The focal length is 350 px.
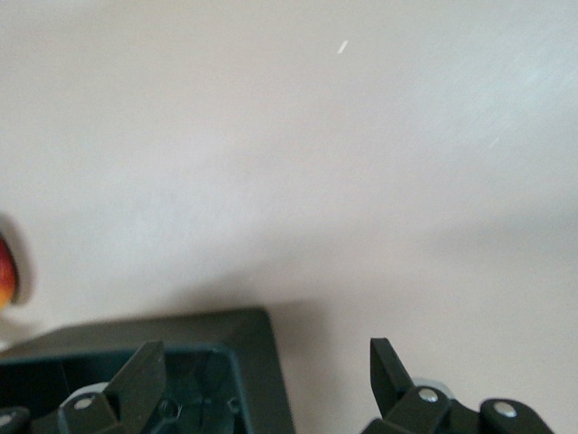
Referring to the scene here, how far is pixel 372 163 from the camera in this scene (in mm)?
308

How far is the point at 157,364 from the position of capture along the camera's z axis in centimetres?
14.1

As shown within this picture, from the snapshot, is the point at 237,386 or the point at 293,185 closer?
the point at 237,386

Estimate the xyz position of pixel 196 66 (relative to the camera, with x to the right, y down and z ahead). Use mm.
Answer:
(-94, -150, 343)

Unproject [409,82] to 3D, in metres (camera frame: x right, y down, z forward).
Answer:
(0.099, -0.114, 0.292)

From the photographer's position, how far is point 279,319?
349 mm

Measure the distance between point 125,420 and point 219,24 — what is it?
33.4 centimetres

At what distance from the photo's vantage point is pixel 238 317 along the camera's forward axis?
0.325 m

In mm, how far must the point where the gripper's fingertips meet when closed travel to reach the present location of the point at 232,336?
118

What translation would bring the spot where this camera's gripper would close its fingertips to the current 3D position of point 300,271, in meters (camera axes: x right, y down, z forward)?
(0.020, -0.008, 0.176)

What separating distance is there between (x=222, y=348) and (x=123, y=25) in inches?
13.20

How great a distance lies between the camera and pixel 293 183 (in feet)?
1.085

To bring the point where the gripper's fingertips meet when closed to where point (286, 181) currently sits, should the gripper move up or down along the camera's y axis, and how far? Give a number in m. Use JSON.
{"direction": "up", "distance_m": 0.095}

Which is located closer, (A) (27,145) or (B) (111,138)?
(B) (111,138)

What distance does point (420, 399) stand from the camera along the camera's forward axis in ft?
0.336

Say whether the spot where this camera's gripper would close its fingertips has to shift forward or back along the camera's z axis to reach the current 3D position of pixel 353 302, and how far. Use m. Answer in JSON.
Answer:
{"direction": "forward", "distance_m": 0.165}

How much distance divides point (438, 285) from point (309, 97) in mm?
203

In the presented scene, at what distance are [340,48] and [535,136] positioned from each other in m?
0.174

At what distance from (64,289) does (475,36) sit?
0.505 m

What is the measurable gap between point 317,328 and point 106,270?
25.1 cm

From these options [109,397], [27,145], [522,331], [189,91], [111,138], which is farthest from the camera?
[27,145]

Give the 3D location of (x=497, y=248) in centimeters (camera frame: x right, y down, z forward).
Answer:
(17.1, 2.5, 28.9)

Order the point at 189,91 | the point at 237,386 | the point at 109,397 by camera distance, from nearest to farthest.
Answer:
the point at 109,397 < the point at 237,386 < the point at 189,91

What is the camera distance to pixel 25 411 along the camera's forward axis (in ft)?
0.329

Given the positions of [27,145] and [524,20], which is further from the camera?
[27,145]

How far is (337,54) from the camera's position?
1.001 feet

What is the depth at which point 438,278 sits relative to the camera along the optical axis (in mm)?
305
